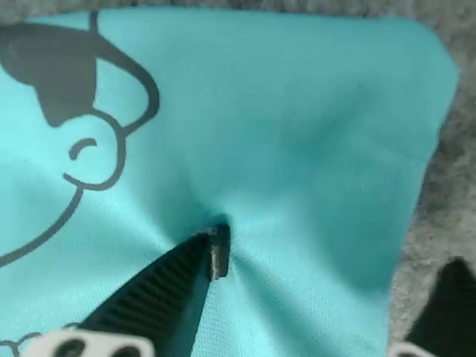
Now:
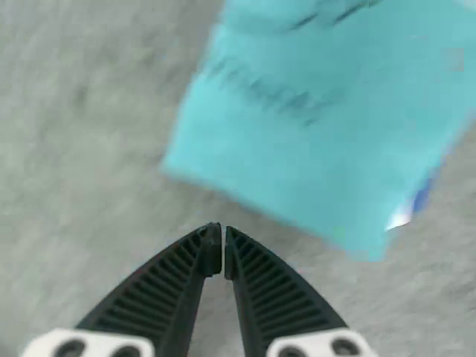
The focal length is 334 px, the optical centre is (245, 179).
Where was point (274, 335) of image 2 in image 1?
on the gripper
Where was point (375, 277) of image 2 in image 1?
out of view
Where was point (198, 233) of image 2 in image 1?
on the gripper
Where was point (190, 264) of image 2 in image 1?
on the gripper
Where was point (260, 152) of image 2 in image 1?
out of view
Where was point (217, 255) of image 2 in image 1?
on the gripper
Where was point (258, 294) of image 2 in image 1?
on the gripper
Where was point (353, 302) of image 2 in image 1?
out of view
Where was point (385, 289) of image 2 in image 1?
out of view
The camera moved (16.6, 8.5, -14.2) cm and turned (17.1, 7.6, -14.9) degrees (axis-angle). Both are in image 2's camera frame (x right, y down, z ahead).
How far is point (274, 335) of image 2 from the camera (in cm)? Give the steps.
Match in image 1: it moves with the camera, so can't triangulate
Depth by eye ≈ 8.2 cm
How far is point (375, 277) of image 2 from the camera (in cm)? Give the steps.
Match in image 1: out of view, so can't triangulate
Depth by eye ≈ 27.7 cm
